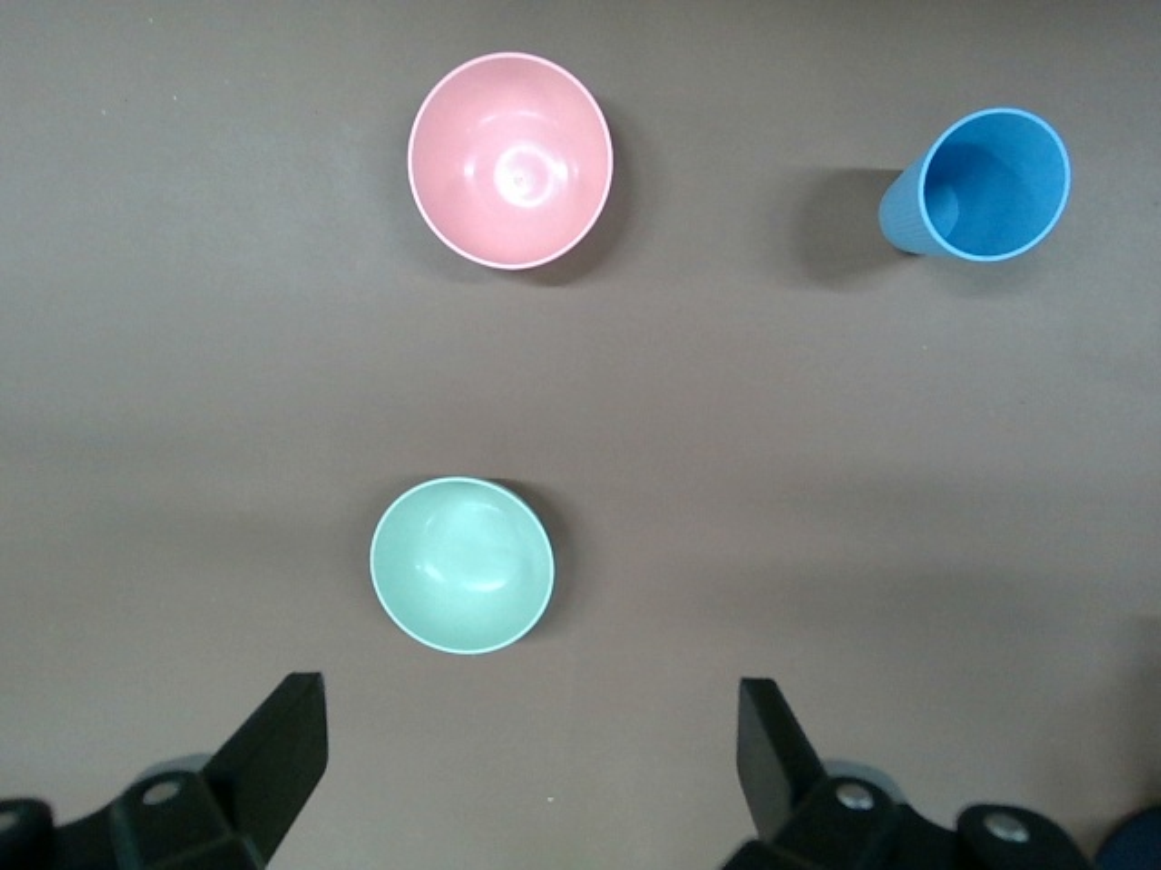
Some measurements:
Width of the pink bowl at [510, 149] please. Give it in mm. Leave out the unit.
135
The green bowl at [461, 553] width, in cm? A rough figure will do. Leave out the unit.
14
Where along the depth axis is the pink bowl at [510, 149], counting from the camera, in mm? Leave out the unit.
491
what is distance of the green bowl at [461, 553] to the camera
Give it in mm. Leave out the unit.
559
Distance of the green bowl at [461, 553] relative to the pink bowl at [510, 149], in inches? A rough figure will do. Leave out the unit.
12
